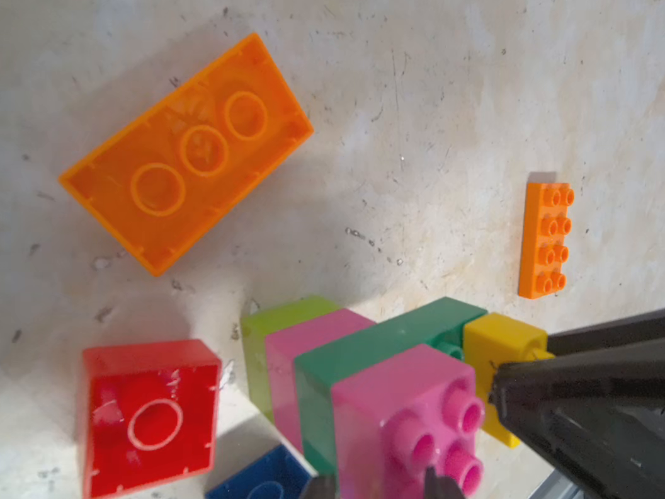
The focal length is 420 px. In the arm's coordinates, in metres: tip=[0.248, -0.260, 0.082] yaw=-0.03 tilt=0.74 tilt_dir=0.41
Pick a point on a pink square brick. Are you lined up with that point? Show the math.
Pink square brick: pixel (397, 417)
Going straight down, the gripper lands at: (369, 489)
Error right in the image: about 0.001 m
Error up in the image: about 0.019 m
Image right, in the arm's axes = (cos(yaw), sin(yaw)) = (cos(-0.03), sin(-0.03)) = (1.000, -0.030)
Image up, in the arm's axes = (-sin(yaw), cos(yaw)) = (0.030, 1.000)
Move = error right * image right + error up * image up = 0.001 * (1.000, -0.030) + 0.019 * (0.030, 1.000) = (0.002, 0.019) m
Target = tip + move = (0.248, -0.260) + (0.002, 0.019) = (0.250, -0.241) m
Length of the move = sqrt(0.002^2 + 0.019^2) = 0.019 m
Lined up (within 0.02 m)? 0.019 < 0.02, so yes
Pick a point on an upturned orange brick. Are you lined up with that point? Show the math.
Upturned orange brick: pixel (186, 152)
Going straight down, the gripper lands at: (369, 489)
Error right in the image: about -0.018 m
Error up in the image: about 0.070 m
Image right, in the arm's axes = (cos(yaw), sin(yaw)) = (cos(-0.03), sin(-0.03)) = (1.000, -0.030)
Image up, in the arm's axes = (-sin(yaw), cos(yaw)) = (0.030, 1.000)
Move = error right * image right + error up * image up = -0.018 * (1.000, -0.030) + 0.070 * (0.030, 1.000) = (-0.016, 0.071) m
Target = tip + move = (0.248, -0.260) + (-0.016, 0.071) = (0.232, -0.189) m
Length of the move = sqrt((-0.016)^2 + 0.071^2) = 0.073 m
Lined up (within 0.02 m)? 0.073 >= 0.02, so no
